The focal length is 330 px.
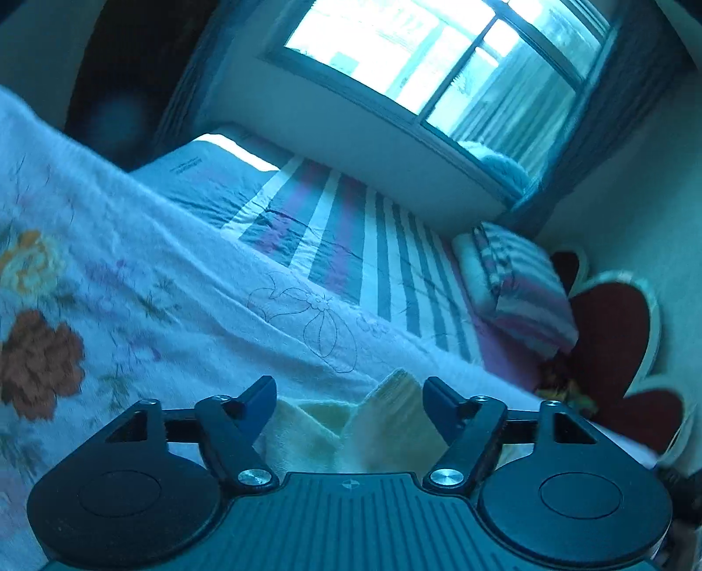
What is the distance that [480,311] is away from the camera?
124.8cm

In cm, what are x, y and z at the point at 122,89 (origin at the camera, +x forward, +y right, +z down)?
(118.2, -125.9, -119.0)

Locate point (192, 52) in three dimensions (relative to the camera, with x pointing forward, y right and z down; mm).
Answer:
(1057, -736, -1177)

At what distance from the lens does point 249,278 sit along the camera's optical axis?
23.9 centimetres

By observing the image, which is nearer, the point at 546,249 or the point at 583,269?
the point at 583,269

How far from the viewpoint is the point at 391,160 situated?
5.157ft

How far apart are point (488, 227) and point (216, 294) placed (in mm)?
1584

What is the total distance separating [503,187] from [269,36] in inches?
59.17

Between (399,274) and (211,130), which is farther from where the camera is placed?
(211,130)

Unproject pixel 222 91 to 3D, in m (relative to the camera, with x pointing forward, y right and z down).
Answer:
(1.294, -0.641, -1.069)

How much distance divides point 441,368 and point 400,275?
0.83 m

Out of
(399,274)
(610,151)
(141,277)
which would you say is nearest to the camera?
(141,277)

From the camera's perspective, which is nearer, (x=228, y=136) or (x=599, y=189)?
(x=228, y=136)

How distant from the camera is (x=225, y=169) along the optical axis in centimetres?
97.8

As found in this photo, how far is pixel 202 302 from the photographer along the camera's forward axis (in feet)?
0.66

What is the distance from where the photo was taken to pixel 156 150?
51.64 inches

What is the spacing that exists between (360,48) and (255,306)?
5.619 feet

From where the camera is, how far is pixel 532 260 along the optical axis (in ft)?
4.33

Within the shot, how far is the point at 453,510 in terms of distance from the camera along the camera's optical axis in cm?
5.2

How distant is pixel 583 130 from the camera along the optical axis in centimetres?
125.5

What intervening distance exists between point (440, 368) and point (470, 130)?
10.045 ft

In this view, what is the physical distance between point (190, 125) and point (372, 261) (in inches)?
44.17

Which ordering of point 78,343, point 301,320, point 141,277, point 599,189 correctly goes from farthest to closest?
point 599,189, point 301,320, point 141,277, point 78,343
